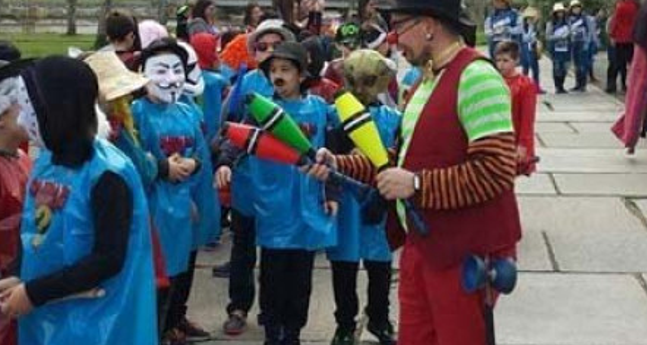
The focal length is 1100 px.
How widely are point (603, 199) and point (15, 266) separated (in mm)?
7275

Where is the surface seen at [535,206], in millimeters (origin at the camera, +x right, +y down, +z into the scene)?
(1920, 312, 9919)

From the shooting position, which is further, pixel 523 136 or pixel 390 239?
pixel 523 136

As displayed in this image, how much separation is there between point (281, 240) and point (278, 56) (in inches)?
37.5

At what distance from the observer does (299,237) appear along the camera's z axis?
5682 millimetres

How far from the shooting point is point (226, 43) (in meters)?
11.9

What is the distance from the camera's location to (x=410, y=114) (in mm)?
3840

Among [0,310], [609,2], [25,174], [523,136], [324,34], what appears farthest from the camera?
[609,2]

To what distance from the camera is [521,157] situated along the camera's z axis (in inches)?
281

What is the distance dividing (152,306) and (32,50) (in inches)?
1036

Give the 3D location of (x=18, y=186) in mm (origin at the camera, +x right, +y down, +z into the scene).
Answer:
(-1100, 50, 4023)

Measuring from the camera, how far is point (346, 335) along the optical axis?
595 cm

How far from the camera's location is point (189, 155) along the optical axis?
565 cm

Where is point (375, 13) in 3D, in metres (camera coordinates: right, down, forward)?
(0.59, -1.80, 12.48)

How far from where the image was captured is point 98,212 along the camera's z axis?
3.48 m

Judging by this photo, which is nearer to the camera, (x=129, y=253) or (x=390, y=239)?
(x=129, y=253)

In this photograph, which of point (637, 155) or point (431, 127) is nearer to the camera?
point (431, 127)

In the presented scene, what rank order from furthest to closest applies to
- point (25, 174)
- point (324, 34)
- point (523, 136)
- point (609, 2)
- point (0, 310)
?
point (609, 2) → point (324, 34) → point (523, 136) → point (25, 174) → point (0, 310)

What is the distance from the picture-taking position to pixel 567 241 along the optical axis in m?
8.54

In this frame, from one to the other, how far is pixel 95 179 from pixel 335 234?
2.40 m

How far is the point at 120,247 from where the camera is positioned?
11.4 feet

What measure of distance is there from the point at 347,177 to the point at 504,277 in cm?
69

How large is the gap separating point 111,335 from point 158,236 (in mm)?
1885
